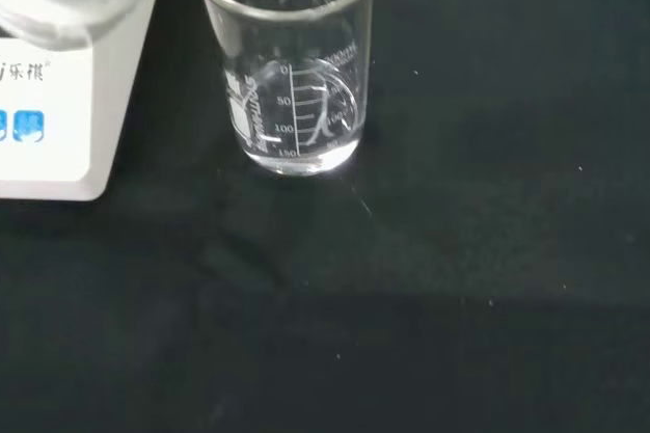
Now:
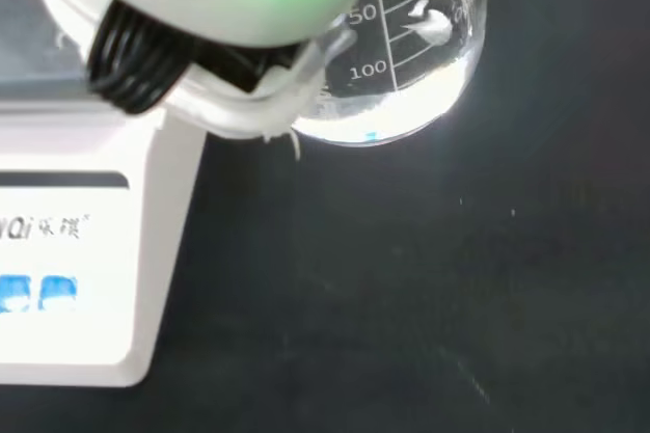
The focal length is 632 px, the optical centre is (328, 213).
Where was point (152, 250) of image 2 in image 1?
[104, 94]
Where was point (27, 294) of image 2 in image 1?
[4, 125]
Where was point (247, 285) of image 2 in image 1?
[188, 129]
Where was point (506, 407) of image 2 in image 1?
[382, 223]
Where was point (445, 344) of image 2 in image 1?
[343, 178]
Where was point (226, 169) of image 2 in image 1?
[174, 32]
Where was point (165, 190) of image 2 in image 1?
[115, 45]
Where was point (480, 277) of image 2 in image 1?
[379, 128]
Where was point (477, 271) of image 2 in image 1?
[377, 123]
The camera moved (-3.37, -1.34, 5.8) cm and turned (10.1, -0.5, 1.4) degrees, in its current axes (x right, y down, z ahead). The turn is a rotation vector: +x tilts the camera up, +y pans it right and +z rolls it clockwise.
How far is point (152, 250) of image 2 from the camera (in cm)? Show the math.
In image 1: (104, 94)
Lens distortion: small
With the camera's turn undone = (104, 94) rotated by (-10.1, 0.5, -1.4) degrees = (112, 212)
Disparity in x = 112 - 152 = -40 px
Pixels from centre = 112 - 328 = -216 px
Depth = (focal length · move right - pixels from centre · move ahead) / disparity = (632 · (-3.37) - (-216) · 5.8) / (-40) = (-2129.84 - (-1252.8)) / (-40) = -877.04 / (-40) = 21.9 cm
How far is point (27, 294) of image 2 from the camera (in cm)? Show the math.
In image 1: (4, 125)
Lens distortion: small
With the camera's turn undone = (4, 125) rotated by (-10.1, 0.5, -1.4) degrees = (13, 245)
Disparity in y = 245 - 294 = -49 px
Pixels from centre = 245 - 213 = 32 px
Depth = (focal length · move down - pixels from centre · move ahead) / disparity = (632 · (-1.34) - 32 · 5.8) / (-49) = (-846.88 - 185.6) / (-49) = -1032.48 / (-49) = 21.1 cm
